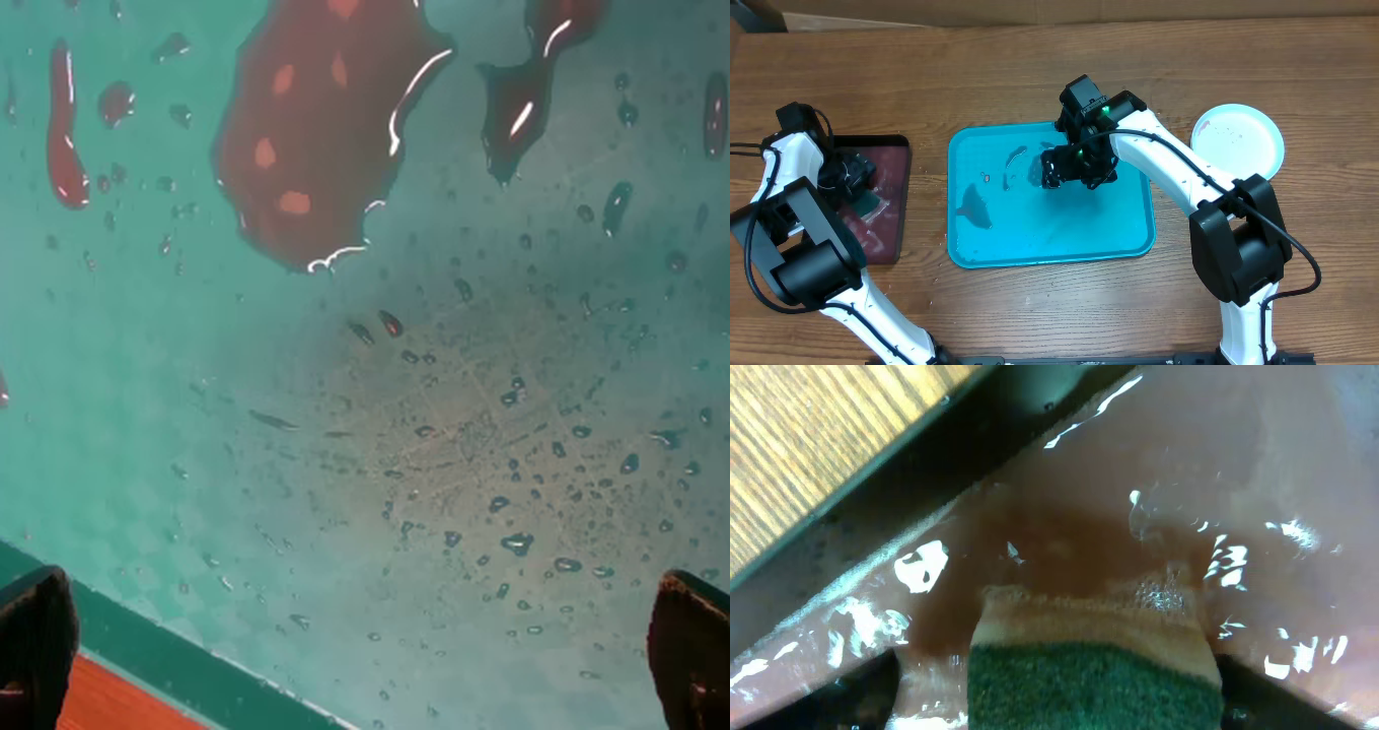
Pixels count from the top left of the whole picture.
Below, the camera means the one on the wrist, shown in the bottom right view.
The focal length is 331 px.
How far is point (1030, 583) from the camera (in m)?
0.084
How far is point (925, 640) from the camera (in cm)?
9.5
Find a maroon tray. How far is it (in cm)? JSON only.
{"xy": [1187, 456], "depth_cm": 7.6}
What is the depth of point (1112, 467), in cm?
7.8
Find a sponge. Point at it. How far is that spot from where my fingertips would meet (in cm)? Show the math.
Where the fingertips would meet: at (1052, 665), depth ~ 9.5 cm
Sponge: at (1096, 684), depth ~ 6.7 cm
Forward = object depth - fingertip depth = 6.7 - 9.5 = -2.8 cm
Right of the fingertips ~ 0.9 cm
Down from the fingertips ~ -0.6 cm
Straight-line distance = sqrt(forward**2 + right**2 + down**2) = sqrt((-2.8)**2 + 0.9**2 + (-0.6)**2) = 3.0 cm
